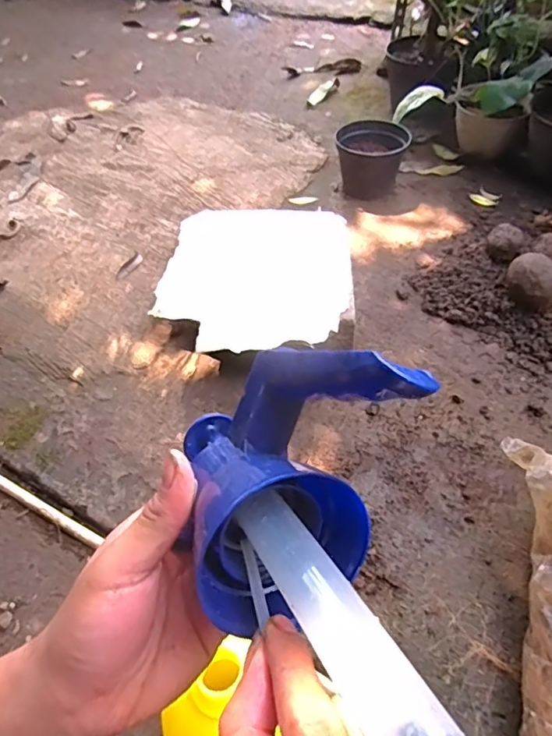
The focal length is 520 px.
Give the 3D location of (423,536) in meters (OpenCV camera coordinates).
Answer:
(0.208, 0.238, 0.737)

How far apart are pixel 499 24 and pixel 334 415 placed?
4.023 feet

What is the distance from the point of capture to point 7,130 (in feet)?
5.694

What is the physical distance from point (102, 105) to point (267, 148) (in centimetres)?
71.8

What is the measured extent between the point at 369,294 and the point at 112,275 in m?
0.565

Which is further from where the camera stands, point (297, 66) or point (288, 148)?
point (297, 66)

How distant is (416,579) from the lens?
0.696m

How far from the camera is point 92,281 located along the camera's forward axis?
1.156 meters

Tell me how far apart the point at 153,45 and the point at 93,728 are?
2.609 m

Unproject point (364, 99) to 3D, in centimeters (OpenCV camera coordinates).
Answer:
(29.2, -88.8, 172.8)

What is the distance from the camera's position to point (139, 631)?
237mm

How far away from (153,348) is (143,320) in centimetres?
8.7

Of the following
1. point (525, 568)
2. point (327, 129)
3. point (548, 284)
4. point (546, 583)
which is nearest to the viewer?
point (546, 583)

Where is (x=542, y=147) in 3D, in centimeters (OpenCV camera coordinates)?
(64.5, -53.4, 126.7)

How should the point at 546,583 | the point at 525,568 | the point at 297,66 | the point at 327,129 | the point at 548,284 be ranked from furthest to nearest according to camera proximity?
the point at 297,66, the point at 327,129, the point at 548,284, the point at 525,568, the point at 546,583

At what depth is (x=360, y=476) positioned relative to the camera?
2.614 feet

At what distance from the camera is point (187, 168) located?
1478mm

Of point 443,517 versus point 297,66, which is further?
point 297,66

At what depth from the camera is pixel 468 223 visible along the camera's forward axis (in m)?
1.228

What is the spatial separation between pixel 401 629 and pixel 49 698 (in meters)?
0.527

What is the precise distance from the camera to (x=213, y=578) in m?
0.228

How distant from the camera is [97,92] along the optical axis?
1922 millimetres
